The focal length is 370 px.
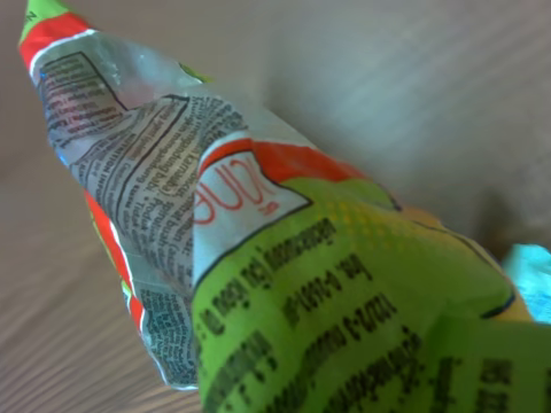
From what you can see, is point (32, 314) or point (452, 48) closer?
point (452, 48)

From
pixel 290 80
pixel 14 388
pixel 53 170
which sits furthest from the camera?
pixel 14 388

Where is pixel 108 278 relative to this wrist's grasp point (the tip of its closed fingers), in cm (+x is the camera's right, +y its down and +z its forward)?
(-13.4, 2.1, 20.1)

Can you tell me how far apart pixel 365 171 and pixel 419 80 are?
0.061 metres

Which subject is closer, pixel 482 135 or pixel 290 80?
pixel 482 135

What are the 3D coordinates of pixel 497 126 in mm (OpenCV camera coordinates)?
(125, -45, 201)

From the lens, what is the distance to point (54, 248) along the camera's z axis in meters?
0.309

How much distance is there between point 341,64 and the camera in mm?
225

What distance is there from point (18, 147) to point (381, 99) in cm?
28.6

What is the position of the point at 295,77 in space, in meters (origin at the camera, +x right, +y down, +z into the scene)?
(0.013, -0.081, 0.234)

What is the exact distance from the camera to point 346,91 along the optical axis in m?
0.225

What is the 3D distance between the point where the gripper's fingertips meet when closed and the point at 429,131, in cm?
16.5

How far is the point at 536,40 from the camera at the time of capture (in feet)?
0.627

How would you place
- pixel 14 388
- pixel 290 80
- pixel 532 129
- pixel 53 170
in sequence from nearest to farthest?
pixel 532 129, pixel 290 80, pixel 53 170, pixel 14 388

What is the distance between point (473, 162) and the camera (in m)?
0.207

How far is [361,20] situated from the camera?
21.9cm

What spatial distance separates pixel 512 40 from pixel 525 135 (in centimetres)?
5.3

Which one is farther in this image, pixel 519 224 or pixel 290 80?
pixel 290 80

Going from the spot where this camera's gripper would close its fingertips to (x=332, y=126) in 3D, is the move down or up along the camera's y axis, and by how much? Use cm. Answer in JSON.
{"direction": "up", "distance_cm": 8.4}

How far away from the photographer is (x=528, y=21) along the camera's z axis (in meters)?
0.191

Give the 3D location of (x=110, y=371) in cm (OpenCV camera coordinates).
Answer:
(-13.1, 13.2, 30.4)

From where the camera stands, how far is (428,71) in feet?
0.687

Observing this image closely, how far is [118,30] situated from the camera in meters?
0.271

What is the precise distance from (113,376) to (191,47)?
0.259 metres

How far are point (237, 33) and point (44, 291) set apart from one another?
0.258 m

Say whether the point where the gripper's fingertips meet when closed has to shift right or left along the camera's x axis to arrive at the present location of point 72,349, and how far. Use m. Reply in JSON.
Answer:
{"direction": "left", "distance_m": 0.171}

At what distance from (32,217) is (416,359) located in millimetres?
339
